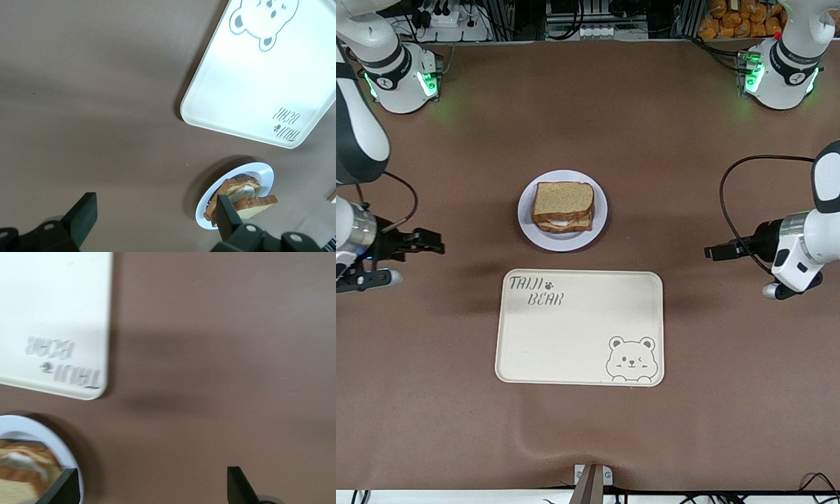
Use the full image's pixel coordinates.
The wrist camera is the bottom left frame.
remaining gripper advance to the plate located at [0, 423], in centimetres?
25 centimetres.

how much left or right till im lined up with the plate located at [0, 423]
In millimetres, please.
Left 267 millimetres.

